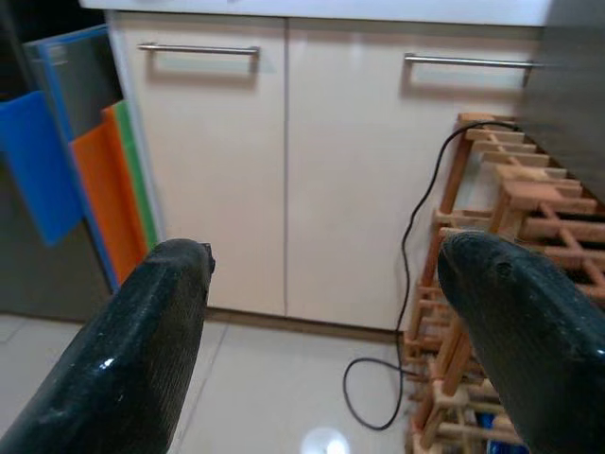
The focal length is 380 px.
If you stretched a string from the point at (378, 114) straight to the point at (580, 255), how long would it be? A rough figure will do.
That's roughly 402 mm.
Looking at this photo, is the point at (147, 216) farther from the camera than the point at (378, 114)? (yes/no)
Yes
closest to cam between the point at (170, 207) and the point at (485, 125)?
The point at (485, 125) is nearer.
